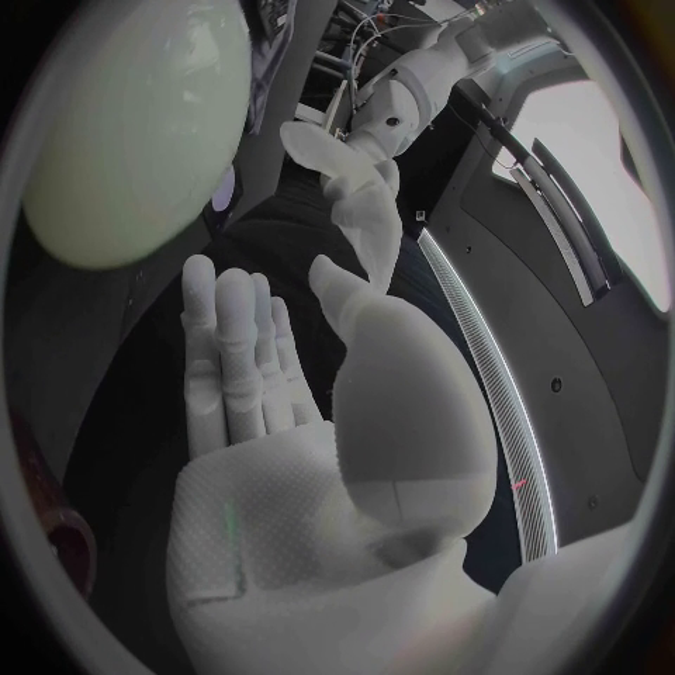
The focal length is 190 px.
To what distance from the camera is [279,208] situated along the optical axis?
125.7 cm

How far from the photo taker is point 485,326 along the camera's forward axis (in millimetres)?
1177

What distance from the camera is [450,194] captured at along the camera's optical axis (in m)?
1.880

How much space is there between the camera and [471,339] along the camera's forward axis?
1.277m

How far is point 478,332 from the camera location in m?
1.225

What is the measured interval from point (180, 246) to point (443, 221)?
2.571 m

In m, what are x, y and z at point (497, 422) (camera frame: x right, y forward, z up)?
(1.054, 0.889, -0.441)

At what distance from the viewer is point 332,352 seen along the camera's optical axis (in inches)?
28.77

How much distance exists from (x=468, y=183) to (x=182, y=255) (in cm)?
263.4

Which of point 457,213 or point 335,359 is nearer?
point 335,359

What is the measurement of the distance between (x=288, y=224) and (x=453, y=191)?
2.126 metres

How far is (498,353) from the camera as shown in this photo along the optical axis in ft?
3.363

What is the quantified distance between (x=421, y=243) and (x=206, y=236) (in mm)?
2599

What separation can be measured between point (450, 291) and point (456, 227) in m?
0.675

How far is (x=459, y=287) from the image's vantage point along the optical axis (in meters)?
1.532

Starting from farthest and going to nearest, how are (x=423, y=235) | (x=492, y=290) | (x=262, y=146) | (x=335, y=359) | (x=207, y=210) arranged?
1. (x=423, y=235)
2. (x=492, y=290)
3. (x=335, y=359)
4. (x=262, y=146)
5. (x=207, y=210)

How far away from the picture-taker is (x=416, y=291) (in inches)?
54.65

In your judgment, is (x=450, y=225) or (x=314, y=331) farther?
(x=450, y=225)

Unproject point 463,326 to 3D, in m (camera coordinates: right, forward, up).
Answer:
(1.120, 1.388, 0.065)

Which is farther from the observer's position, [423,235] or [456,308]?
[423,235]

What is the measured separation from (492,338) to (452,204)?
1.531 meters

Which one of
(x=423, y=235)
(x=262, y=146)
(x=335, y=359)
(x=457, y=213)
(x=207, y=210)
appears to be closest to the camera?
(x=207, y=210)

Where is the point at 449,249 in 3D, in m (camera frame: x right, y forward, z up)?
(1.294, 1.773, 0.770)
